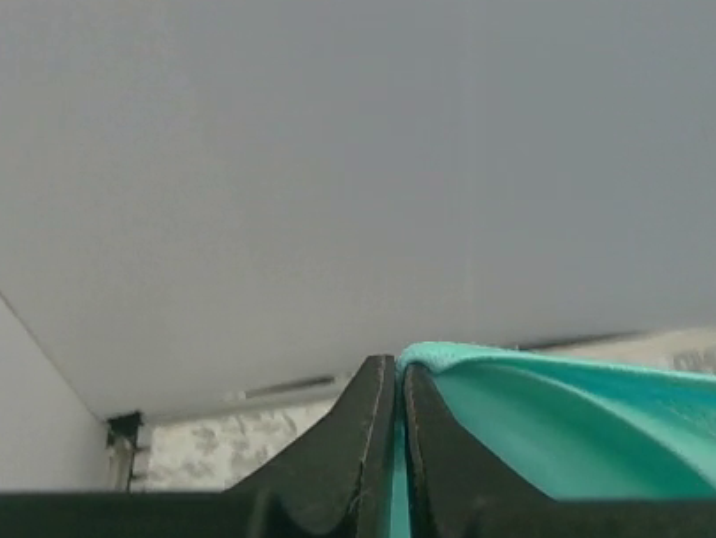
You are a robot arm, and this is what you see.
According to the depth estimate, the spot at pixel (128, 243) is 21.5in from the camera.
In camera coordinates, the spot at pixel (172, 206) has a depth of 20.7in.
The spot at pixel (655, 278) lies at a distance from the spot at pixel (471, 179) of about 8.8in.
